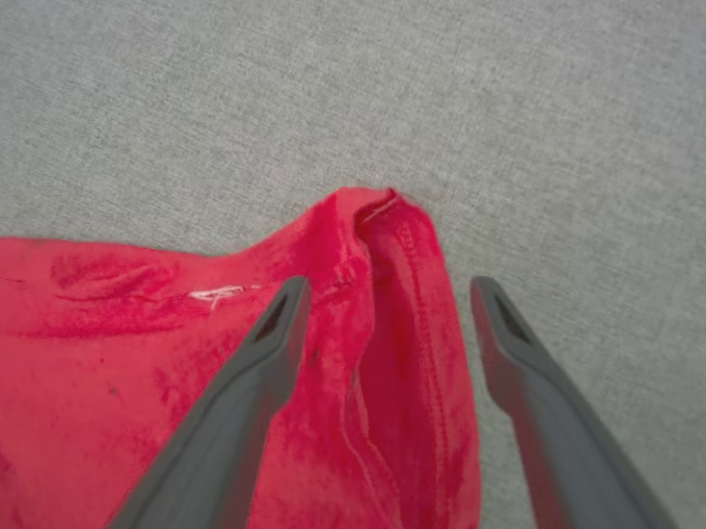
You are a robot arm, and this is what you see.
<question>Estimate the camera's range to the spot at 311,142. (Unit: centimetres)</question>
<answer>Around 15.3 centimetres.</answer>
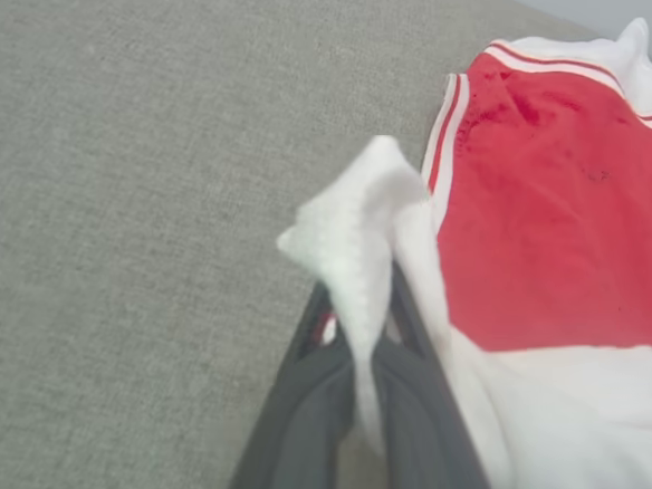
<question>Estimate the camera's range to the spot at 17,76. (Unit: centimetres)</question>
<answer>Around 23.7 centimetres.</answer>
